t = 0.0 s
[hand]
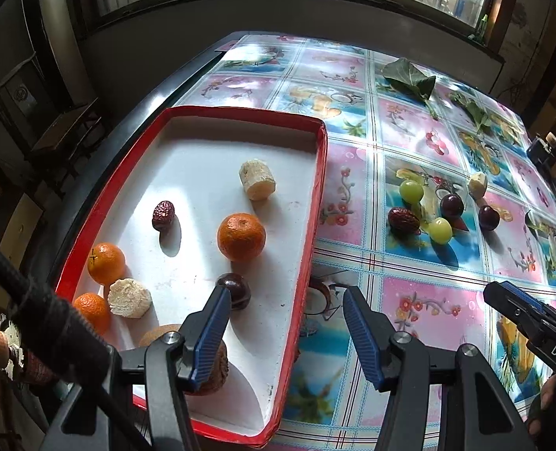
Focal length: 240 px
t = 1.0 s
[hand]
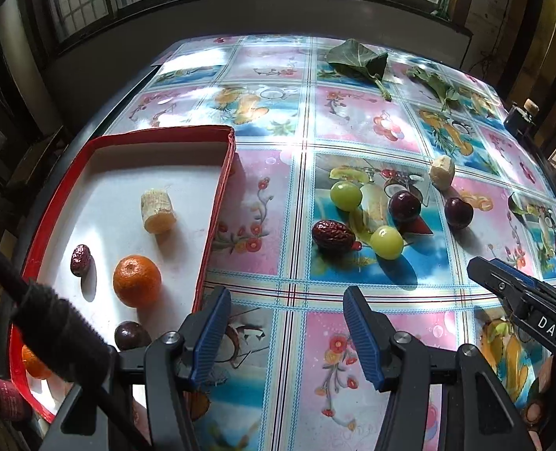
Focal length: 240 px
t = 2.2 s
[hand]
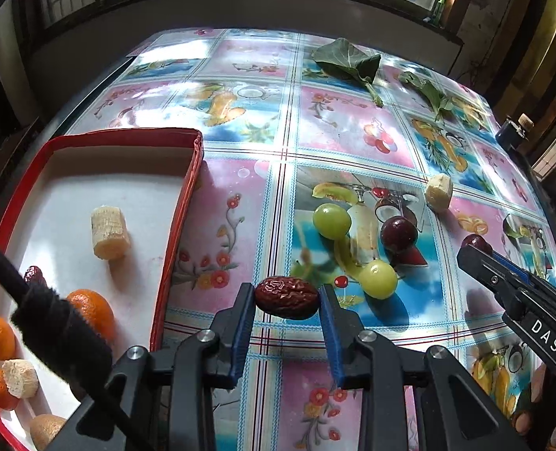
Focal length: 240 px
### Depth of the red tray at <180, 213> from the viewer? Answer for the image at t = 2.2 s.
13.3 centimetres

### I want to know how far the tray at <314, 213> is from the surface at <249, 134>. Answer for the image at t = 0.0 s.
13.7 centimetres

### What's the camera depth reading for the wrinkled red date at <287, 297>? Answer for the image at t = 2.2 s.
11.1 centimetres

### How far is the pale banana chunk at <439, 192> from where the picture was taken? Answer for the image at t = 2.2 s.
17.4 centimetres

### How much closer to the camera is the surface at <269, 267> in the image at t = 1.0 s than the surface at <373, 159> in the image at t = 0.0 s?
8.1 centimetres

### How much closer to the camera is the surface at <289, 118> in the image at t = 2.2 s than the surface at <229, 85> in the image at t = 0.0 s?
11.1 centimetres

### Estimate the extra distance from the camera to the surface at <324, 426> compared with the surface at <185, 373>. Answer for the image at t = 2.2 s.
4.4 centimetres

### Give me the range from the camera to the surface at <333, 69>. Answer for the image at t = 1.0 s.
34.1 centimetres

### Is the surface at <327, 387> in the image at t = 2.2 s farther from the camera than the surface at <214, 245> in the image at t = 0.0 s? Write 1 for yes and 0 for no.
0

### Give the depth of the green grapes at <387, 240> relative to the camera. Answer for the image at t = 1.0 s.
16.0 centimetres

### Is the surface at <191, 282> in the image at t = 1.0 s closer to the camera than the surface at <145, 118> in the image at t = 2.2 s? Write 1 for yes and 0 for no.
1

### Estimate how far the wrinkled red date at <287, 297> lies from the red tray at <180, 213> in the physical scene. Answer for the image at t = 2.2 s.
7.6 centimetres

